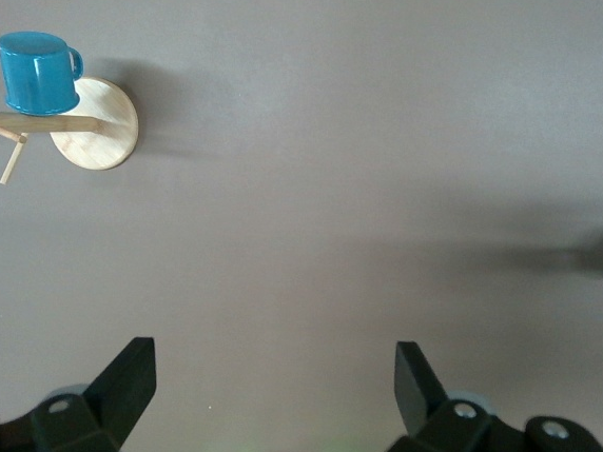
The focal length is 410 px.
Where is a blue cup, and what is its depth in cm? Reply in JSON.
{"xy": [41, 67], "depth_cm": 42.5}
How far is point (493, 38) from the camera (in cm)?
53.5
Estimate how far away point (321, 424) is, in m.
0.665
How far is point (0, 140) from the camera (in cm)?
60.9
